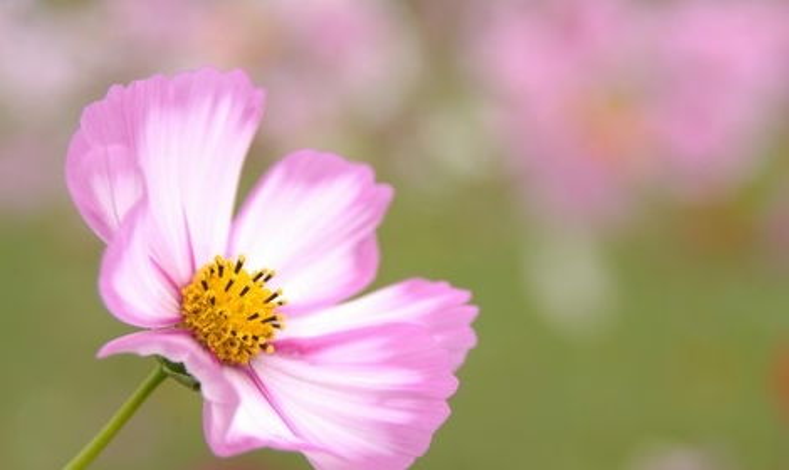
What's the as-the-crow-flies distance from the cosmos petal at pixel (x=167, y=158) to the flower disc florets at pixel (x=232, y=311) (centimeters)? 2.5 cm
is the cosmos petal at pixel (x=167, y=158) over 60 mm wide no
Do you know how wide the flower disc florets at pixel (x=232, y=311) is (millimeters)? 14 mm
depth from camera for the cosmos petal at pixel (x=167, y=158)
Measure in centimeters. 31.8 cm
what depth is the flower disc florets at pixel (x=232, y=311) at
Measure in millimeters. 332 mm
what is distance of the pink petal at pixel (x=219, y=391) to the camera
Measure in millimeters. 296 mm
